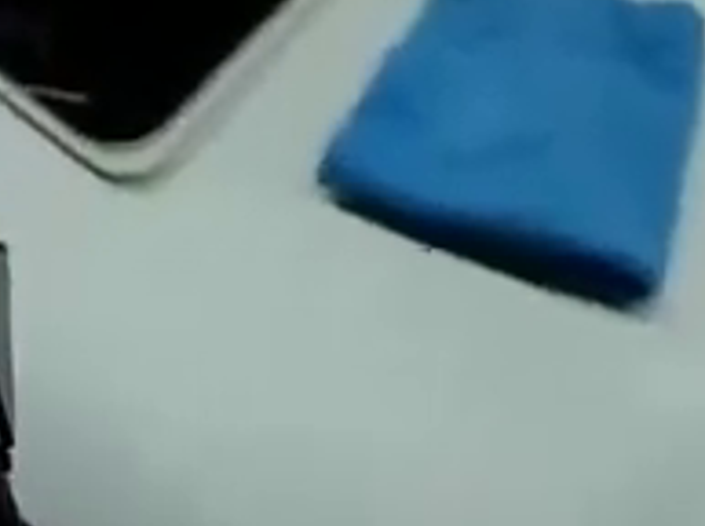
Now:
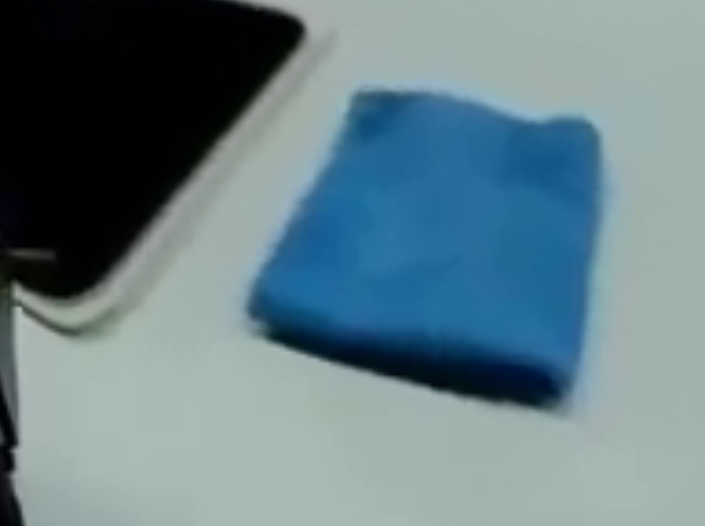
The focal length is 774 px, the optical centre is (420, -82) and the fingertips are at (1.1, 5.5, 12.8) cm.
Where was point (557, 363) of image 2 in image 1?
[644, 261]
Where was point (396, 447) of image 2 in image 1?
[460, 337]
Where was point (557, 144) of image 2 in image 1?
[660, 26]
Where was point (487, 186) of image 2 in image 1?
[584, 63]
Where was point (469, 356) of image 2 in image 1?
[553, 244]
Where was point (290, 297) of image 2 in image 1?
[366, 163]
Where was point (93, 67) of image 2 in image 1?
out of view
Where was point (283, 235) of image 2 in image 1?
[363, 95]
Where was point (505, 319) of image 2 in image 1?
[594, 209]
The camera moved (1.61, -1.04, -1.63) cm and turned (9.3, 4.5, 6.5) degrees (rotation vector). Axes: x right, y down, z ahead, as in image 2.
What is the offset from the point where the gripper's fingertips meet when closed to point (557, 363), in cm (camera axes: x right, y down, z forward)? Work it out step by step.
Same point in image 1: (644, 261)
Lens distortion: too large to triangulate
Depth ≈ 16.8 cm
Right of the camera ≈ 3.4 cm
Down from the camera ≈ 11.1 cm
Offset = (right, down, depth) − fingertips = (3.4, 11.1, 16.8) − (1.1, 5.5, 12.8) = (2.3, 5.6, 4.0) cm
Would closing now pinch that exact spot? no
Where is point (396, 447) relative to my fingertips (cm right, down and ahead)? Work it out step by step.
Same point in image 1: (460, 337)
Lens distortion: too large to triangulate
Depth ≈ 16.1 cm
Right of the camera ≈ -0.6 cm
Down from the camera ≈ 13.3 cm
Offset = (right, down, depth) − fingertips = (-0.6, 13.3, 16.1) − (1.1, 5.5, 12.8) = (-1.7, 7.8, 3.3) cm
Would closing now pinch that exact spot? no
